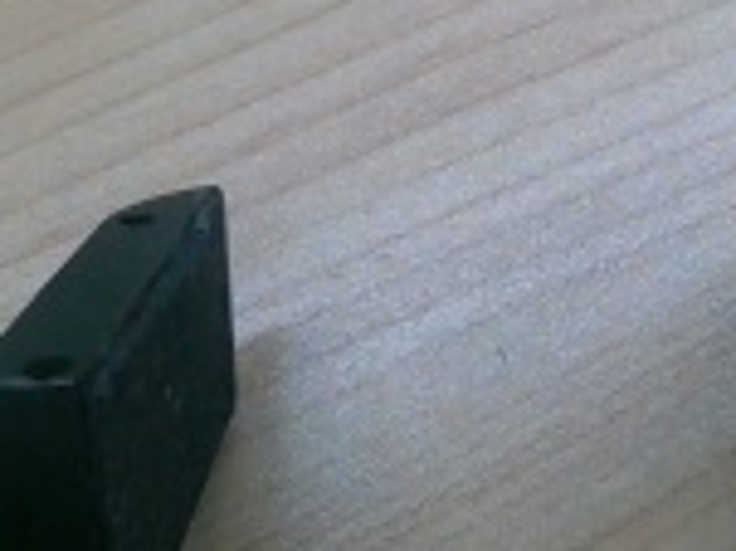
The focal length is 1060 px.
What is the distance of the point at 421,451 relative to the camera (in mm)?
142

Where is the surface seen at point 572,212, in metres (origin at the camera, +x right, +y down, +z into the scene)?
(0.030, -0.009, 0.154)

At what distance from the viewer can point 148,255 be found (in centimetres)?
9.0

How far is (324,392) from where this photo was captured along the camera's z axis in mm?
146

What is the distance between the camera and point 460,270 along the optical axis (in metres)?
0.15

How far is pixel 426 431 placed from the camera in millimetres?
143

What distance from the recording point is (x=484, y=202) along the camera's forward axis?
0.15 m

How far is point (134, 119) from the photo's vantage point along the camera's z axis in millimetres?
160

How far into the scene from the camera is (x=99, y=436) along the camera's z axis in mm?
73

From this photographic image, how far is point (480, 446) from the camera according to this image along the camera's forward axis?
0.468 ft

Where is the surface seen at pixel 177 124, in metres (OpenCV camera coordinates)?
(-0.028, -0.023, 0.161)
